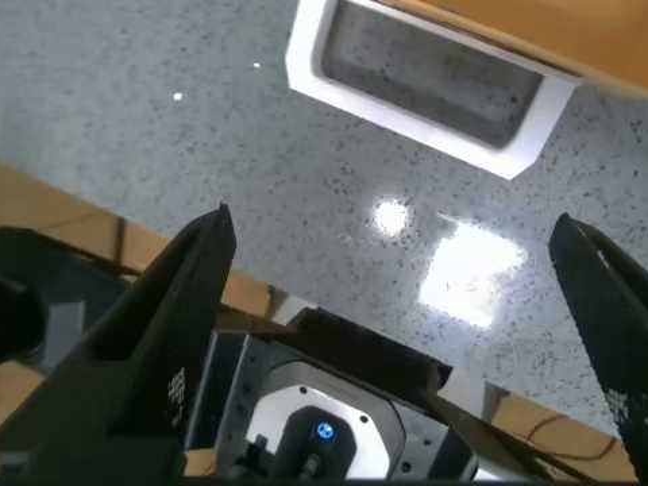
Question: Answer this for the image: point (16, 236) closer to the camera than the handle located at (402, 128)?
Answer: no

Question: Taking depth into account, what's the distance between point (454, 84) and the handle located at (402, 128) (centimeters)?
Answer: Straight-line distance, point (454, 84) to the handle located at (402, 128): 4.7 centimeters.

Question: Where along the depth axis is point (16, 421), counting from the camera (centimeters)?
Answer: The z-distance from the camera to point (16, 421) is 7.0 centimeters.

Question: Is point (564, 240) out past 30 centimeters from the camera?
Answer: no

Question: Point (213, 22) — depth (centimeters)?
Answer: Point (213, 22) has a depth from the camera of 29.3 centimeters.

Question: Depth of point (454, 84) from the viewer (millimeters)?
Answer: The camera is separated from point (454, 84) by 250 millimeters.

